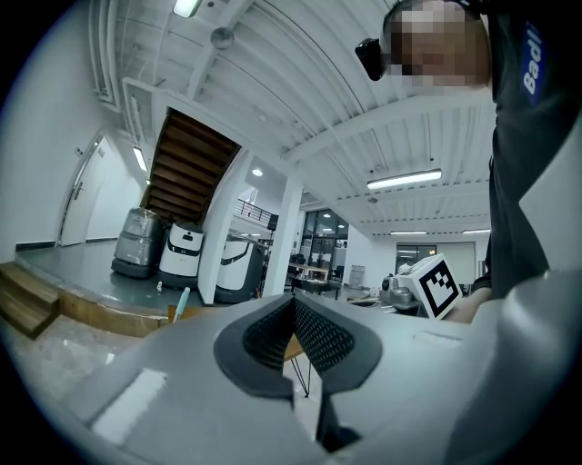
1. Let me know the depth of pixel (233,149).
approximately 76.6 inches
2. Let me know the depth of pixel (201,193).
approximately 97.5 inches
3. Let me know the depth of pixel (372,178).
approximately 90.3 inches
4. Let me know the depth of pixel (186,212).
approximately 102.2 inches
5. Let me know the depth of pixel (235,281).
approximately 74.4 inches
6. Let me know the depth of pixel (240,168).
approximately 74.4 inches
